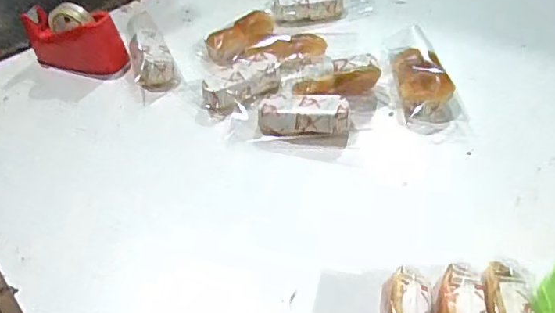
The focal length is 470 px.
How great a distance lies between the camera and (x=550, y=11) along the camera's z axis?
92.6cm

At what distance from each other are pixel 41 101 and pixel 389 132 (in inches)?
24.48

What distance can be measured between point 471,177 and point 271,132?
0.949ft

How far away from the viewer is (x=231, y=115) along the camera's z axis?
29.86 inches

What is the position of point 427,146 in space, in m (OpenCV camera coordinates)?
(0.217, -0.014, 0.683)

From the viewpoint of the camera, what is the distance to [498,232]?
56.5 centimetres

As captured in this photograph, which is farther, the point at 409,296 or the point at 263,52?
the point at 263,52

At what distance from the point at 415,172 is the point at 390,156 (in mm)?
46

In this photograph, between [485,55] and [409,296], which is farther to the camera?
[485,55]

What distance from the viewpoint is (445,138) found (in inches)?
27.12

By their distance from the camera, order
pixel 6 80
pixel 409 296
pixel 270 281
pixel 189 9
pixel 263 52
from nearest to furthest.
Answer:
pixel 409 296, pixel 270 281, pixel 263 52, pixel 6 80, pixel 189 9

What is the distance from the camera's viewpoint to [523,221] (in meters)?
0.575

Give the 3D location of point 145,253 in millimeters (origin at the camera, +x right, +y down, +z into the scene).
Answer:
(-168, 123, 591)

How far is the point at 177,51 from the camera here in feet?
3.009

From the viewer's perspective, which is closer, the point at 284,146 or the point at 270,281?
the point at 270,281

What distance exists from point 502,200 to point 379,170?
0.519 feet

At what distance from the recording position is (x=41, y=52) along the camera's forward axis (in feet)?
3.003

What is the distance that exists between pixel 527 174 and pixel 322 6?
511 millimetres

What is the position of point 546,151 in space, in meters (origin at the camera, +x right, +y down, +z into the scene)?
(0.370, -0.007, 0.652)

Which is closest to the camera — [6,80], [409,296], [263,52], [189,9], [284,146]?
[409,296]

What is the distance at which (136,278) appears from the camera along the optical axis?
0.567m

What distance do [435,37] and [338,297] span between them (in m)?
0.579

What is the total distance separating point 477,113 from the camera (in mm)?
720
